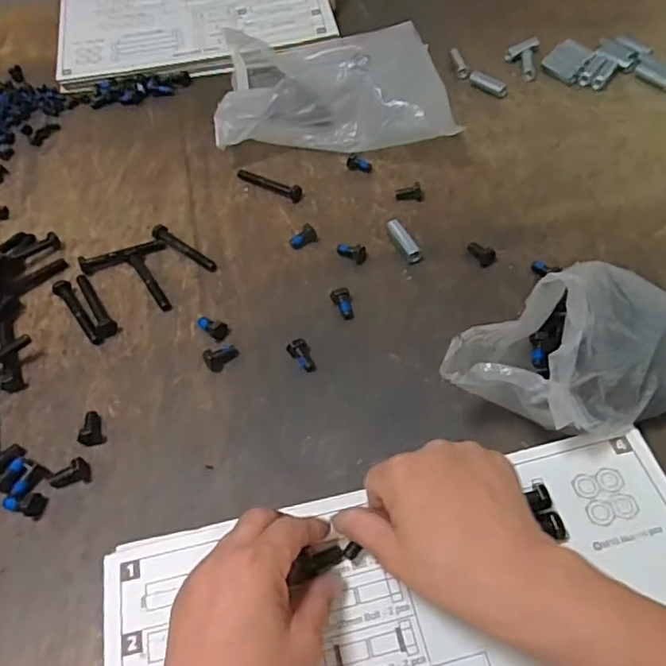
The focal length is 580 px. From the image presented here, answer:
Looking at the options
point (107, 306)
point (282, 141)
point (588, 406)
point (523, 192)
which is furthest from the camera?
point (282, 141)

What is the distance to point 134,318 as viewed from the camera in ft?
1.754

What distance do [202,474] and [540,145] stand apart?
0.501 m

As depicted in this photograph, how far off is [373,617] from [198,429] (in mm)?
194

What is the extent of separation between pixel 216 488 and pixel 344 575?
117 millimetres

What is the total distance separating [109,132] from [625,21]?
0.708 m

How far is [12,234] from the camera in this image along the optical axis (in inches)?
24.61

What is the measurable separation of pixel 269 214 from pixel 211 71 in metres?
0.301

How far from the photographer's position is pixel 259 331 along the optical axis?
20.33 inches

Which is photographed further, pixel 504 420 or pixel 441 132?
pixel 441 132

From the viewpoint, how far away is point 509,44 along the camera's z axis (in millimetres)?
789

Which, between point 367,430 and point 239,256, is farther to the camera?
point 239,256

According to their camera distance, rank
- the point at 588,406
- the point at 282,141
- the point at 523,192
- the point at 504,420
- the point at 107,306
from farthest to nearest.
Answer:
1. the point at 282,141
2. the point at 523,192
3. the point at 107,306
4. the point at 504,420
5. the point at 588,406

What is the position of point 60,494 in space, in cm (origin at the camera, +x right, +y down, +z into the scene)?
(-20.2, 12.0, 43.1)

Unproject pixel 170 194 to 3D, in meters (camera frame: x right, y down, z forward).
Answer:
(-0.179, -0.153, 0.644)

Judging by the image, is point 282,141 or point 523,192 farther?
point 282,141

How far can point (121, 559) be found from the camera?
380 millimetres

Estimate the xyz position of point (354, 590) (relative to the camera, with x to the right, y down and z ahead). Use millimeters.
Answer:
(14, 159, 361)

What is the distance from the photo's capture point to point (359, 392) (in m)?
0.459

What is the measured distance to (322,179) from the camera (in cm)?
64.2

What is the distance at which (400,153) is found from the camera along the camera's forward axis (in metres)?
0.663

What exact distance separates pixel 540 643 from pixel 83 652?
27.3cm

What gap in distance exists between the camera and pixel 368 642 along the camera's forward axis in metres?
0.343
